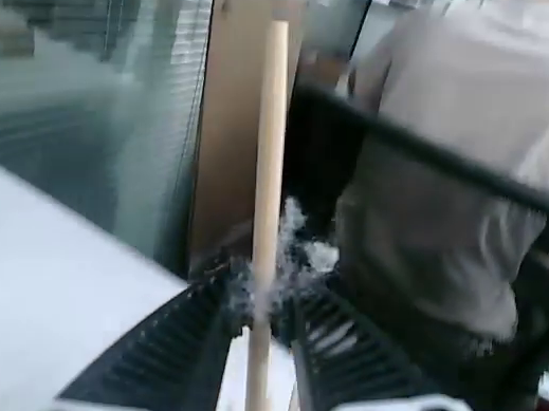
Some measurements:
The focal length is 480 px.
From this vantage point, how far off is the spot at pixel 119,263?
[A] 59.7 cm [B] 118.1 cm
A
Say the depth of the spot at pixel 486,35.
[A] 151.0 cm [B] 73.1 cm
B
What's the range from the camera to the spot at pixel 162,40?
[A] 78.3 cm [B] 222.0 cm [C] 156.9 cm [D] 110.8 cm
D
Depth to the spot at pixel 177,139, please.
[A] 266.9 cm [B] 128.6 cm
B
From this vantage point, how far off is the spot at pixel 158,91?
[A] 75.4 cm [B] 116.1 cm [C] 49.0 cm [D] 31.8 cm
B
Range to the spot at pixel 88,93?
[A] 100.3 cm [B] 51.2 cm [C] 196.6 cm
A
What's the distance to the spot at pixel 86,144 from the camera position?
[A] 104.8 cm [B] 199.7 cm
A
The spot at pixel 162,40 to the spot at pixel 86,144, how far?
[A] 56.4 cm [B] 29.7 cm
B
